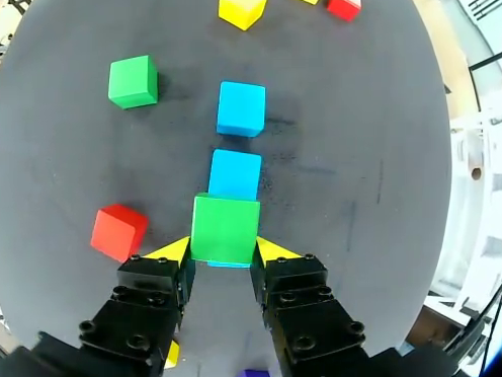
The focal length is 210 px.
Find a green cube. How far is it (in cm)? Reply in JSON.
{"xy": [225, 224], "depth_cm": 9.1}
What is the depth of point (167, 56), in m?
0.158
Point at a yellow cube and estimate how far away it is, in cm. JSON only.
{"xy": [242, 2], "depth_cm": 13.6}
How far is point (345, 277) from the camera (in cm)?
15.3
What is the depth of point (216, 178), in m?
0.126
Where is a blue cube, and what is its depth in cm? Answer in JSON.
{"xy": [242, 102], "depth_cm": 13.0}
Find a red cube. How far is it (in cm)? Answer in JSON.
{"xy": [118, 229], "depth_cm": 12.0}
